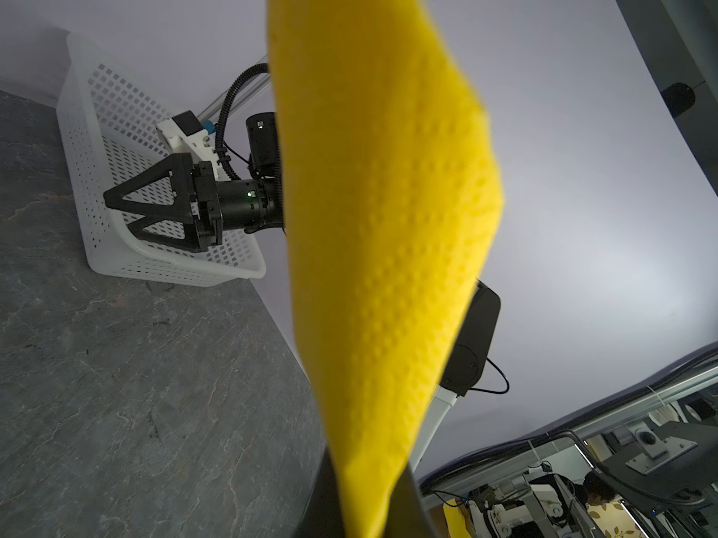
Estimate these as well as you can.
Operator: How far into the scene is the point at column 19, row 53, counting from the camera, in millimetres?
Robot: around 391 millimetres
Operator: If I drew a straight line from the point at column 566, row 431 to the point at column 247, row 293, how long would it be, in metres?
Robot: around 0.768 metres
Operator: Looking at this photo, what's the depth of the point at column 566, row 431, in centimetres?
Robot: around 68.9 centimetres
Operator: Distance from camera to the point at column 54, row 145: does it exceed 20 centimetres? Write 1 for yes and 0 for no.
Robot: 1
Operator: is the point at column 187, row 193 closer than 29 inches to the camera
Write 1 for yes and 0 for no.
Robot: 1
